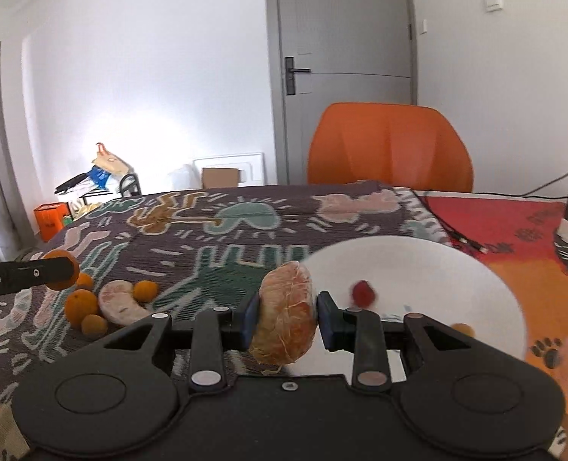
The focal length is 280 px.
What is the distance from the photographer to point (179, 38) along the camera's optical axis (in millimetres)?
1388

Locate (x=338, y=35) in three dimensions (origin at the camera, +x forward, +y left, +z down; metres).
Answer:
(1.346, -0.313, -1.139)

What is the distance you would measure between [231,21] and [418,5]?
112.7 centimetres

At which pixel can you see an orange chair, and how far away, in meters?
[389,149], 0.751 meters

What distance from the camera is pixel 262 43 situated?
1.399m

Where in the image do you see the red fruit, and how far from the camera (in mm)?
(363, 293), 236 mm

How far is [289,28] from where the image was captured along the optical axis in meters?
1.343

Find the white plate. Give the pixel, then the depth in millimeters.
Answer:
(414, 259), 265 millimeters

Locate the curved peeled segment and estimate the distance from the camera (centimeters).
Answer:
[120, 307], 24.3 centimeters

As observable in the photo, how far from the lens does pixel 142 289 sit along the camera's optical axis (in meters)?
0.269

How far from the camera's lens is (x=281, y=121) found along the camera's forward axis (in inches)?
63.55

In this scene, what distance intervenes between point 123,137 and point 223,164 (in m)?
0.792

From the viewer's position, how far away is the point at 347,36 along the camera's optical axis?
1.345 meters

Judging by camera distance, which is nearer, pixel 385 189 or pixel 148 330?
pixel 148 330

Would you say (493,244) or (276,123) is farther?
(276,123)

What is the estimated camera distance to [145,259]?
34.5cm

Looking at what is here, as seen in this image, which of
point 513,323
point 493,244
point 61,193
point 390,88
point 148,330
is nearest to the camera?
point 148,330

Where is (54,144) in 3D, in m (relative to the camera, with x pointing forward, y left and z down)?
(1.728, 1.957, -0.720)

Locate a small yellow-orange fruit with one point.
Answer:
[462,328]

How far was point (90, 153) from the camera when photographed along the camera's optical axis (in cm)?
176.3

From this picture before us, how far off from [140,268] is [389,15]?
1.817 m

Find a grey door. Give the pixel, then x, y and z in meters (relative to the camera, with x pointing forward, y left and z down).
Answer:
[342,73], at (1.454, -0.339, -0.920)

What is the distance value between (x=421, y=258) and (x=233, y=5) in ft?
5.818
